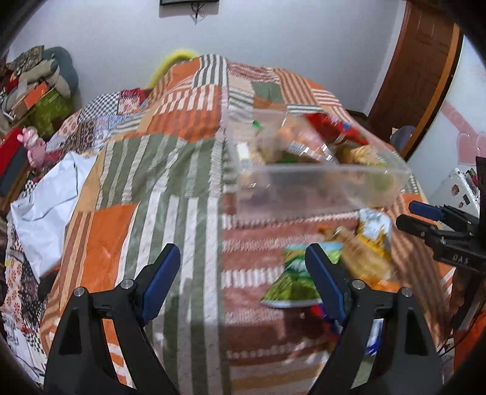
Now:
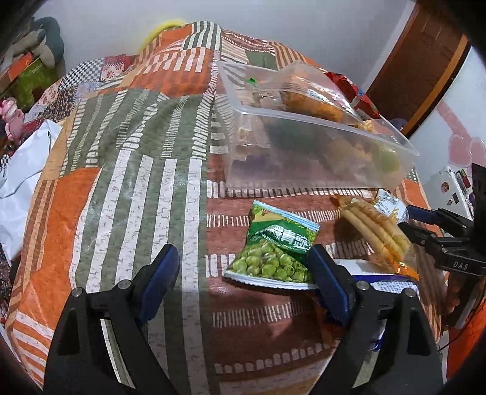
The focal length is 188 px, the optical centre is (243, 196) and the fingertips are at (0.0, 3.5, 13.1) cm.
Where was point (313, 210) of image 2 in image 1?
[307, 235]
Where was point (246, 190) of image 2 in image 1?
[254, 220]
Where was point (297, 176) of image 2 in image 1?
[295, 207]
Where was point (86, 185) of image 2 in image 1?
[124, 219]
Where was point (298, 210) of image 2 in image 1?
[294, 236]
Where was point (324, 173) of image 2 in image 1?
[319, 202]
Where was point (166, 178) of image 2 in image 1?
[190, 214]
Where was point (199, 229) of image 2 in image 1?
[217, 252]
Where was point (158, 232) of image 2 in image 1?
[186, 256]
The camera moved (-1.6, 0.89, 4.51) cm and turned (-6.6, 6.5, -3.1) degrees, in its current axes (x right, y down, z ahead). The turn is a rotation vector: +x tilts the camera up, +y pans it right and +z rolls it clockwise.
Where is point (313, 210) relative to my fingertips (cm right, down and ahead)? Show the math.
In image 1: (307, 235)
Lens distortion: small
Without the rotation = (307, 235) rotated by (6.6, -6.5, 3.1) degrees = (282, 215)
Parallax in x = 282 - 313 = -31 px
Pixels from centre = 282 - 243 = 39 px
Depth = (focal length * move right - pixels from centre * move ahead) / parallax = (188 * (-1.6) - 39 * 4.51) / (-31) = (-300.8 - 175.89) / (-31) = -476.69 / (-31) = 15.4 cm
Right of the camera: about 6.1 cm
Down from the camera: about 1.2 cm
Offset = (right, down, depth) - fingertips = (6.1, 1.2, 15.4) - (0.0, 3.5, 13.1) = (6.1, -2.3, 2.3) cm
Between the fingers? no
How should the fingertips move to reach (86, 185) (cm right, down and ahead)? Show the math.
In image 1: (124, 219)
Lens distortion: too large to triangulate
Depth: about 13.4 cm
Right of the camera: about -15.3 cm
Down from the camera: about -1.1 cm
Offset = (right, down, depth) - fingertips = (-15.3, -1.1, 13.4) - (0.0, 3.5, 13.1) = (-15.3, -4.6, 0.3) cm
Between the fingers? no
